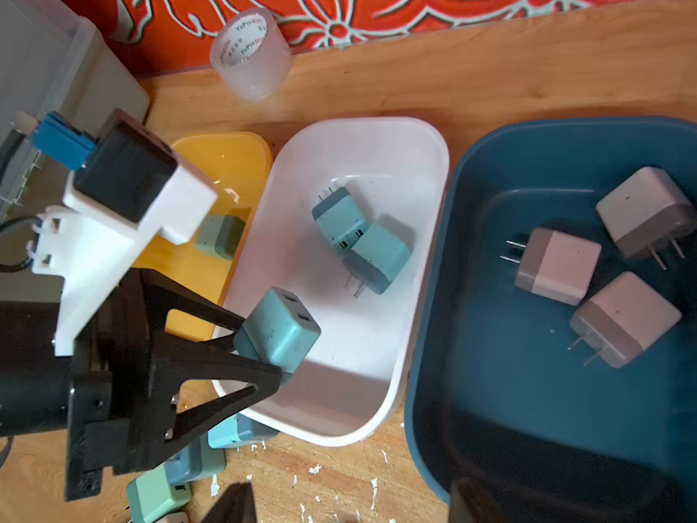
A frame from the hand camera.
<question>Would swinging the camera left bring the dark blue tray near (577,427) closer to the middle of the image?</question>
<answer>no</answer>
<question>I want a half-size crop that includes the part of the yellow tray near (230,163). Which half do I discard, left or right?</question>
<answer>right</answer>
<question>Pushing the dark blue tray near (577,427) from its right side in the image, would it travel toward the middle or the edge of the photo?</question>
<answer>the middle</answer>
